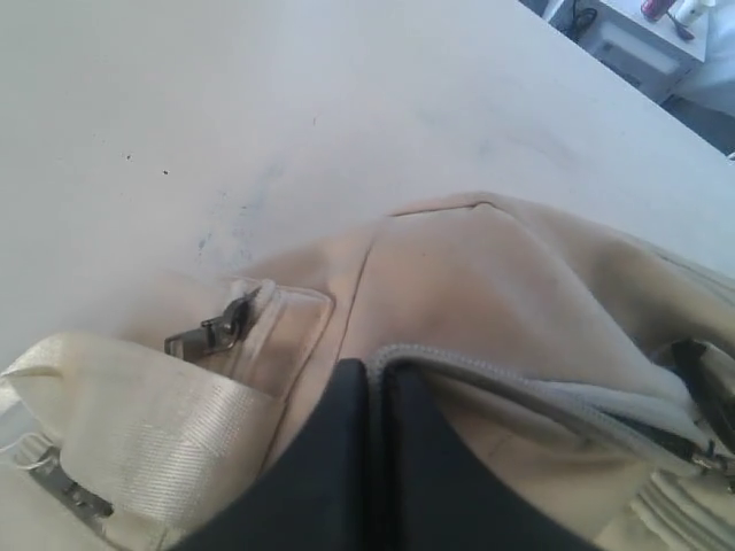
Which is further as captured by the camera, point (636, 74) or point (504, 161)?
point (636, 74)

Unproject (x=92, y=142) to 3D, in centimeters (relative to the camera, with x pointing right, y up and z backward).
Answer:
(-16.9, 6.6, -35.3)

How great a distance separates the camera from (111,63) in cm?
38.8

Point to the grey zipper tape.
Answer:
[517, 392]

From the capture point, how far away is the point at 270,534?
61 millimetres

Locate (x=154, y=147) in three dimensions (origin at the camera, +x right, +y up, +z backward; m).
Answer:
(-0.134, 0.065, -0.362)

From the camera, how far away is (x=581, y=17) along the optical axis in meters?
1.661

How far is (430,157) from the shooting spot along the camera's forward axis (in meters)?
0.421

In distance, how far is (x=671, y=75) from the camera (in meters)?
1.639

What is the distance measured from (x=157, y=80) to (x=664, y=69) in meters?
1.645

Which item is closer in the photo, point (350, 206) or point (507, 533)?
point (507, 533)

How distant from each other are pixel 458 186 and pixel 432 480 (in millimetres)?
356

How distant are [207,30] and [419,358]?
38.0cm

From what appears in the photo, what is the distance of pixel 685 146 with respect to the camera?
20.33 inches

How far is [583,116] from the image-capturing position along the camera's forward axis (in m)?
0.497

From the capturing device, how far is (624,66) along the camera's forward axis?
1.684 m

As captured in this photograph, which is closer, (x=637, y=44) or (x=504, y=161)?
(x=504, y=161)

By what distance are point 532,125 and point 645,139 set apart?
4.55 inches
